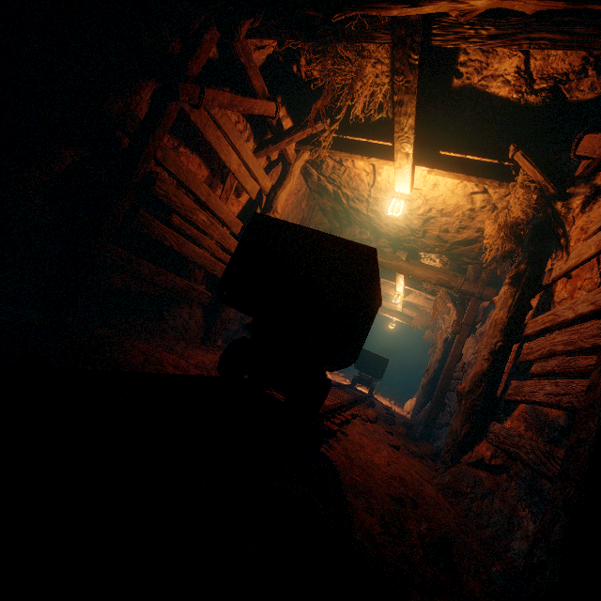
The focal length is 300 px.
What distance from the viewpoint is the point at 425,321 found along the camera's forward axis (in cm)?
1307

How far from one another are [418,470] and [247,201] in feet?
16.5

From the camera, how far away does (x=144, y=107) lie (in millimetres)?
3453

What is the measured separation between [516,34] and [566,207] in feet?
6.18

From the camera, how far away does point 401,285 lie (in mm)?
10359

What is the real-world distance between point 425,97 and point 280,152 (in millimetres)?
2634

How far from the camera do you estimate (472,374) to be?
13.0ft

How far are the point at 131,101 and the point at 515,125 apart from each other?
4548 mm

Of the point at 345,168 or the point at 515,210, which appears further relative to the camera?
the point at 345,168

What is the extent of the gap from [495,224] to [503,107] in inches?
59.4

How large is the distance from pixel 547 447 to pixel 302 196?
696cm

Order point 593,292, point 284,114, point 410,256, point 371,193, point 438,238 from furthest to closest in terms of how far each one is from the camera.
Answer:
point 410,256
point 438,238
point 371,193
point 284,114
point 593,292

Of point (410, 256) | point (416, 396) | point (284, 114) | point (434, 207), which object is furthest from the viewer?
point (416, 396)

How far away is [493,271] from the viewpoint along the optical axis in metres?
7.66

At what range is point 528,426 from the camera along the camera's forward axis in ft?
10.6

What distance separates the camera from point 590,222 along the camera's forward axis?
3.10 m

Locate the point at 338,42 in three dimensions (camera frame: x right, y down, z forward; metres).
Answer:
(0.47, -3.16, 3.68)

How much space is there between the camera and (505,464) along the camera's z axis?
3.17 m

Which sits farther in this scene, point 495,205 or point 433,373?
point 433,373

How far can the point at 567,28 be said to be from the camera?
2449 millimetres

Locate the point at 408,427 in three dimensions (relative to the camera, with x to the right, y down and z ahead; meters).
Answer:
(2.91, 3.41, 8.05)

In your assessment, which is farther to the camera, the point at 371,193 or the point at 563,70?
the point at 371,193

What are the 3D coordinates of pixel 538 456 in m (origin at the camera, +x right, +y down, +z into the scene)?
(1.85, 1.22, 2.34)
